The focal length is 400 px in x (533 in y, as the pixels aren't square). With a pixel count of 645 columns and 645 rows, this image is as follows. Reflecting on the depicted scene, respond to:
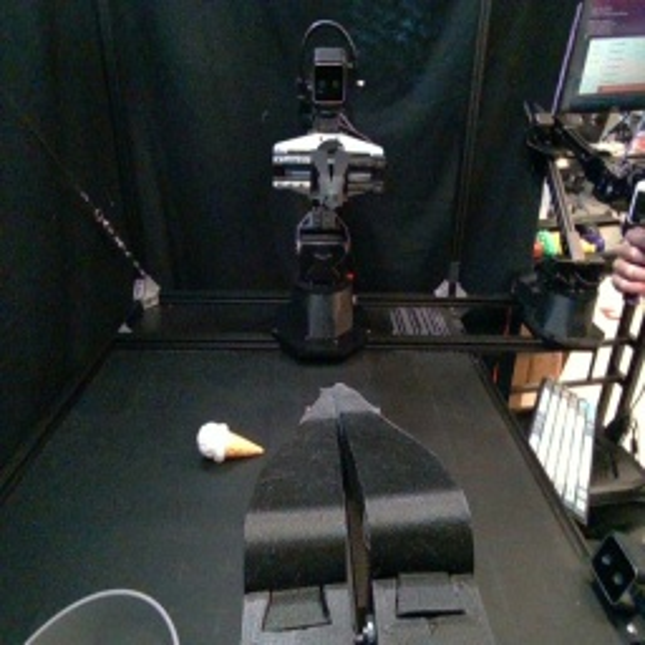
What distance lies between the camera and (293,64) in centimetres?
97.0
